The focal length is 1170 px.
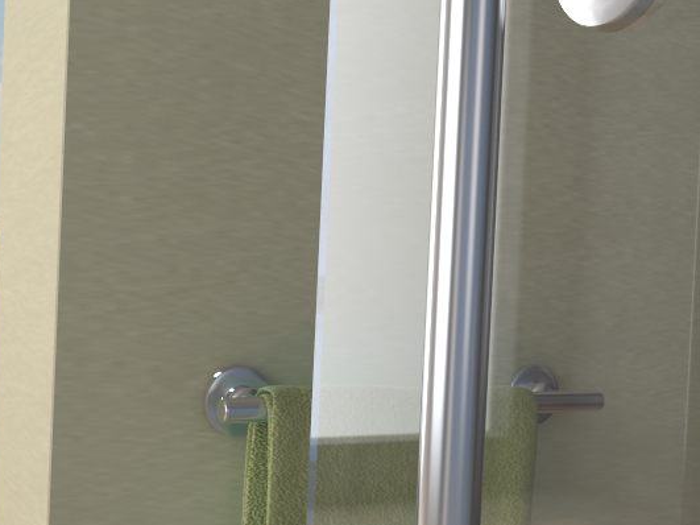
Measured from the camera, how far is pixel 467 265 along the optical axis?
27cm

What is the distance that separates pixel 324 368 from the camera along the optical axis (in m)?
0.45

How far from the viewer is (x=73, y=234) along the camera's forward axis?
73cm

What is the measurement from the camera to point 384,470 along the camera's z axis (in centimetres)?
40

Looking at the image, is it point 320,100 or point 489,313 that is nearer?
point 489,313

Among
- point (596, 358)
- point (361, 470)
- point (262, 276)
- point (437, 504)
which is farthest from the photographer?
point (262, 276)

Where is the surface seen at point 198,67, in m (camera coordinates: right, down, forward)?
(-0.10, -0.12, 0.76)

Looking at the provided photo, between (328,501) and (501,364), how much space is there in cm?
13

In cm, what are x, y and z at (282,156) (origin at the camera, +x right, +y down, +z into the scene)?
(-4, -7, 79)

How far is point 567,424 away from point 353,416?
13 cm

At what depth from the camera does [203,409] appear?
763 mm

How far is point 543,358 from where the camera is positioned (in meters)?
0.32

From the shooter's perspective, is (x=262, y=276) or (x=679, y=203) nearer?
(x=679, y=203)

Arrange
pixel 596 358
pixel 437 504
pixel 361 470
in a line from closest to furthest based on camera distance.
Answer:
1. pixel 437 504
2. pixel 596 358
3. pixel 361 470

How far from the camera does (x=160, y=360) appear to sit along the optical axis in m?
0.75

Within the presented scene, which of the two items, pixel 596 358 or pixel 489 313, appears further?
pixel 596 358

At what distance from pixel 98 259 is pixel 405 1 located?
38cm

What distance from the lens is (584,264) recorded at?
1.01ft

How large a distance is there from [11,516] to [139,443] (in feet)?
0.44

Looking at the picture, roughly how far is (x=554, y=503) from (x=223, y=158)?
19.4 inches

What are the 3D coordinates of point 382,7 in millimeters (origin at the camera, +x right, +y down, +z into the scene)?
(12, -90, 416)

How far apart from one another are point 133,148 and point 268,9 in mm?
129

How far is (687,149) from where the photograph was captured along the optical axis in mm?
273
